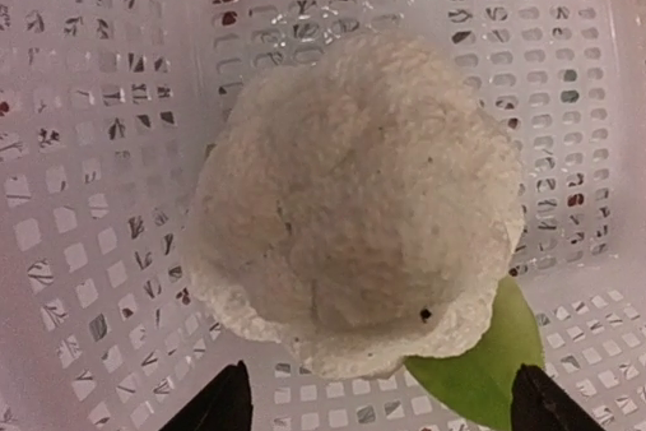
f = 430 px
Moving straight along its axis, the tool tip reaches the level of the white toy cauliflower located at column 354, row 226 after 0.024 m.
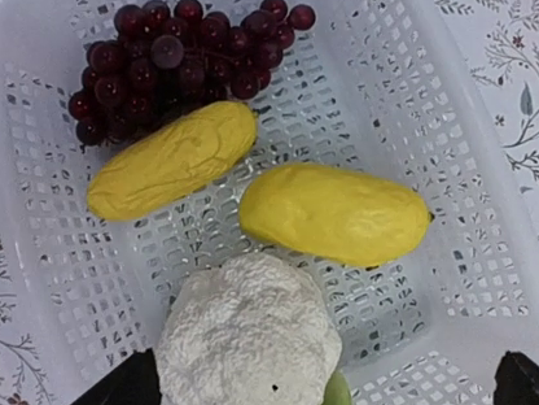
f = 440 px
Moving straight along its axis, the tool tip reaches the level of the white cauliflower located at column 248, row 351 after 0.084 m.
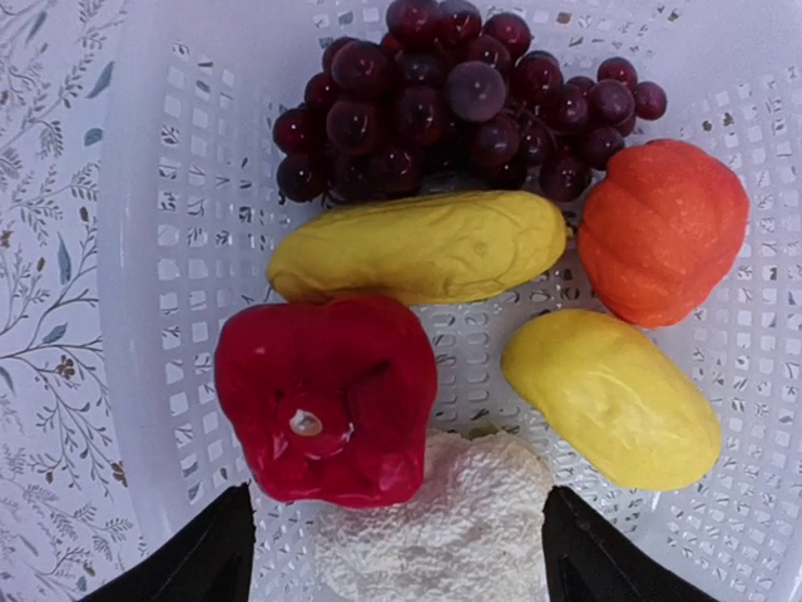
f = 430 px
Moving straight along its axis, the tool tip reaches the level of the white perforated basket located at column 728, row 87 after 0.111 m.
